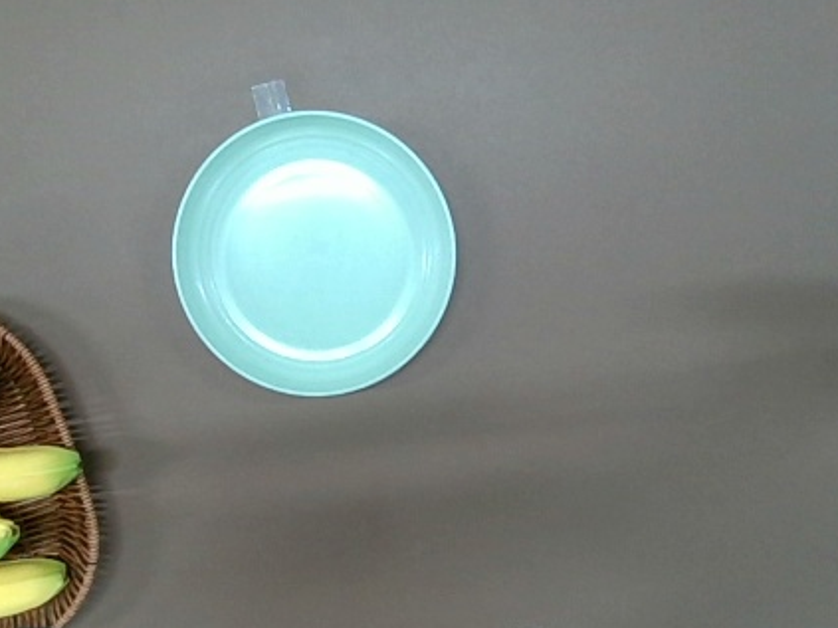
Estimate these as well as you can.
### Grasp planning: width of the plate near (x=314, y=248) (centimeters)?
19.7 cm

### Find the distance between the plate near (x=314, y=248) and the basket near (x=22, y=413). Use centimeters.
25.1 cm

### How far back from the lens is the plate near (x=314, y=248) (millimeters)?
553 mm

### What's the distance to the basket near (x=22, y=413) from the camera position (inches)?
22.7 in

